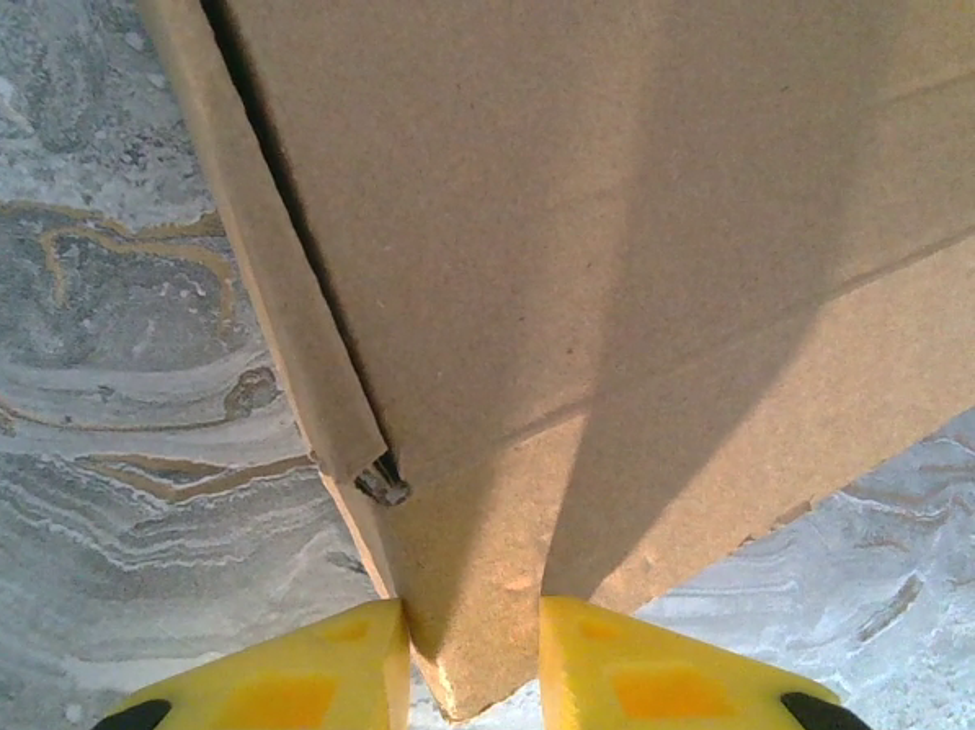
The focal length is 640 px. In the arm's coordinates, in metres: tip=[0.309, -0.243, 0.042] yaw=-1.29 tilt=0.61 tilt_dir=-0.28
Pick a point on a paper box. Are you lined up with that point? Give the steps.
Paper box: at (632, 247)
Where the gripper would land if it went straight down: (469, 634)
Error right in the picture ≈ 0.024 m
Error up in the picture ≈ 0.058 m
Picture right, in the arm's axes = (cos(yaw), sin(yaw)) = (cos(-1.29), sin(-1.29)) = (0.277, -0.961)
Picture up, in the arm's axes = (-sin(yaw), cos(yaw)) = (0.961, 0.277)
Move = error right * picture right + error up * picture up = 0.024 * (0.277, -0.961) + 0.058 * (0.961, 0.277) = (0.062, -0.007) m
Goal = tip + move = (0.309, -0.243) + (0.062, -0.007) = (0.371, -0.250) m
Length of the move = sqrt(0.062^2 + (-0.007)^2) = 0.062 m
Lined up (within 0.02 m)? 0.062 >= 0.02, so no
